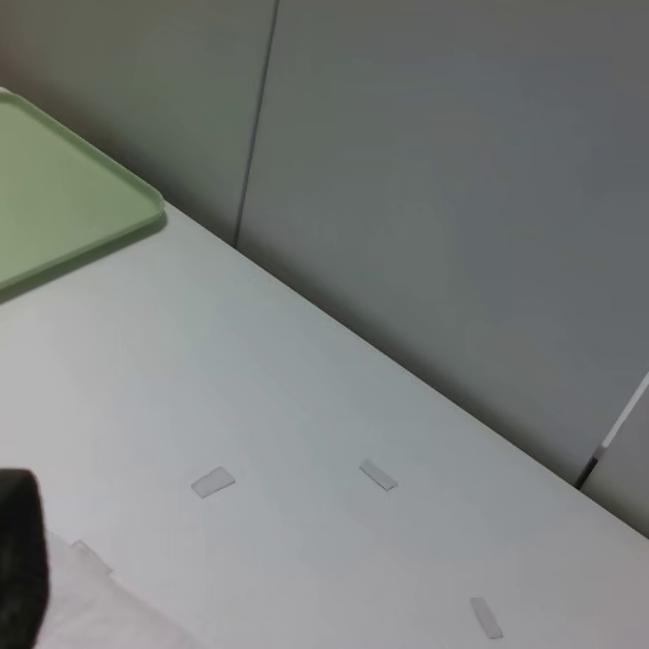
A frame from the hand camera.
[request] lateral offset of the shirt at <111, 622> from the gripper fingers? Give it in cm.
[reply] Left: 12.9 cm
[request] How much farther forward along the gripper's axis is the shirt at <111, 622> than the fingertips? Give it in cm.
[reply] 28.5 cm
